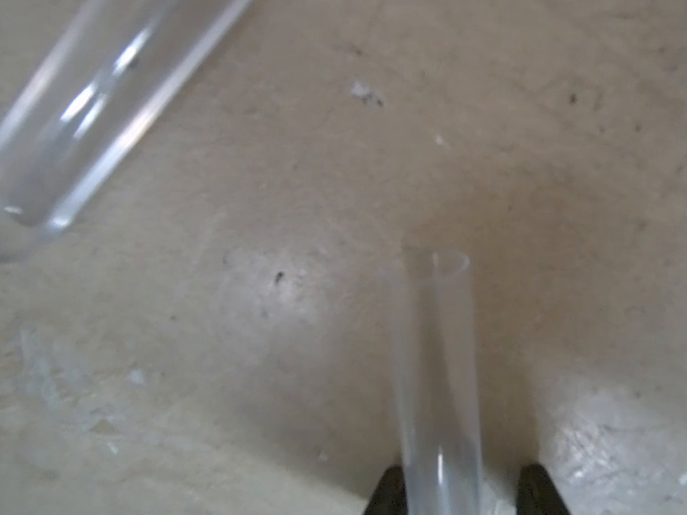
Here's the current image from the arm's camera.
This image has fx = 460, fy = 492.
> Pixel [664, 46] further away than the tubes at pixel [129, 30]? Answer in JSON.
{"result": false}
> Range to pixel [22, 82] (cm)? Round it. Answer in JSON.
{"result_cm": 9}
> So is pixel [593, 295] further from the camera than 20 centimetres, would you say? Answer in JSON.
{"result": false}
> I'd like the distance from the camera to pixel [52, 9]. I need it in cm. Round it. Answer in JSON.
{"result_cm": 9}
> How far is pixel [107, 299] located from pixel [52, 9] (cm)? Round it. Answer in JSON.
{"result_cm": 5}
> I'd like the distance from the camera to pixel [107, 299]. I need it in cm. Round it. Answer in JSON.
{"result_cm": 10}
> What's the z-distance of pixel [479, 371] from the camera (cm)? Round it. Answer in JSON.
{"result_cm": 9}
